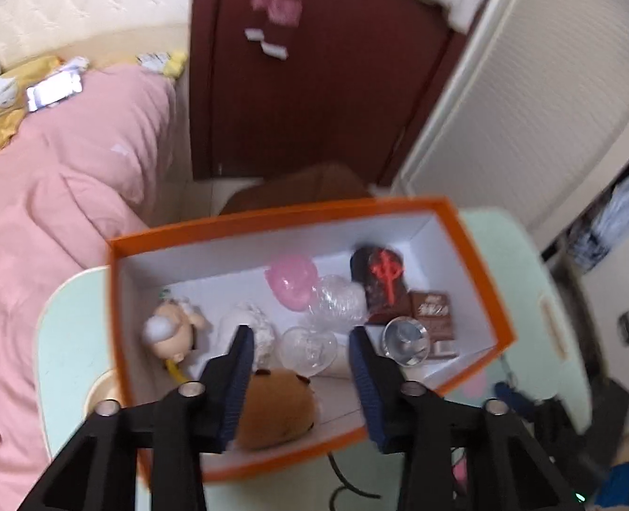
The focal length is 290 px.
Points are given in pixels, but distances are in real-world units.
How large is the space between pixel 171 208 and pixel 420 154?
2.898 feet

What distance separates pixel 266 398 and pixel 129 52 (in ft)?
2.825

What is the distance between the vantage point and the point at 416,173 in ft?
3.435

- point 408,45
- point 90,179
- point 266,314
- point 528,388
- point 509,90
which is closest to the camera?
point 266,314

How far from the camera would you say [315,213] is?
17.6cm

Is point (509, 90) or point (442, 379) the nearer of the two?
point (442, 379)

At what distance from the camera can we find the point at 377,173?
110.8cm

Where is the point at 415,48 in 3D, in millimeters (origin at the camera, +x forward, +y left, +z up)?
(664, -312, 618)

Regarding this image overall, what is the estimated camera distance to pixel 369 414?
0.261 feet

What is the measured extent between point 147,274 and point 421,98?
3.184 ft

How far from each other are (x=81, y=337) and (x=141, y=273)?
0.076 metres

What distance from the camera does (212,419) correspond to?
0.214 feet

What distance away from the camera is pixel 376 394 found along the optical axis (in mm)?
77

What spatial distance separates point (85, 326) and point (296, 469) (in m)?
0.176

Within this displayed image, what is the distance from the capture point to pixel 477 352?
0.642 ft

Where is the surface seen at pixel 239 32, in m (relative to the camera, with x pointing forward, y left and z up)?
(0.569, 0.186, 0.584)

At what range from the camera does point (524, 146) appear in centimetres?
57.4

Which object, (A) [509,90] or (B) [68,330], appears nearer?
(B) [68,330]

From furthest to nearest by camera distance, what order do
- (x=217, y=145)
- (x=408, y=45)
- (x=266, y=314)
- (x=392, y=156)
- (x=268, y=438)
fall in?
(x=392, y=156) > (x=217, y=145) > (x=408, y=45) > (x=266, y=314) > (x=268, y=438)

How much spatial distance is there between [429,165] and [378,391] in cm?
104.9

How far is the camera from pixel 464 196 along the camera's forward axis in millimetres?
818

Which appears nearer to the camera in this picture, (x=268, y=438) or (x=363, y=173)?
(x=268, y=438)

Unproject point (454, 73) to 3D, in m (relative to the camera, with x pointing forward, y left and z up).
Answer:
(0.729, -0.466, 0.593)
